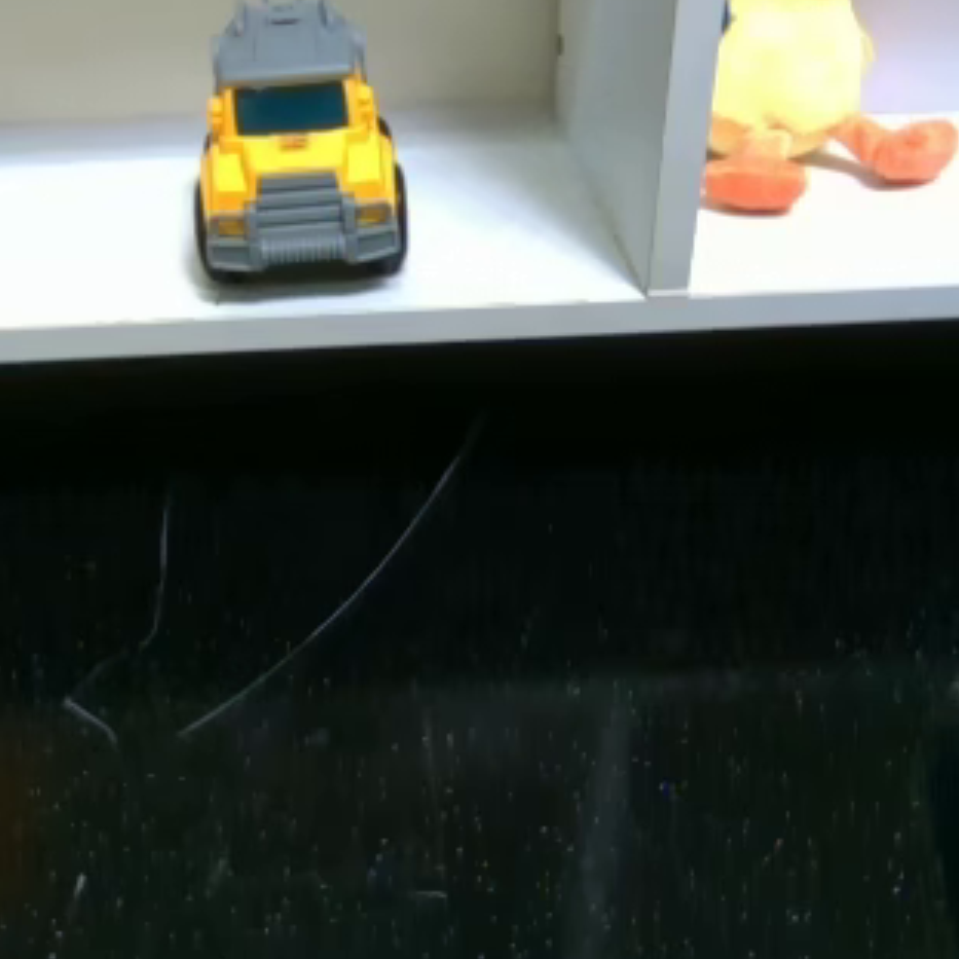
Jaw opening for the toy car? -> About 5.2 centimetres.
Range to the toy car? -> It's 27.5 centimetres away.
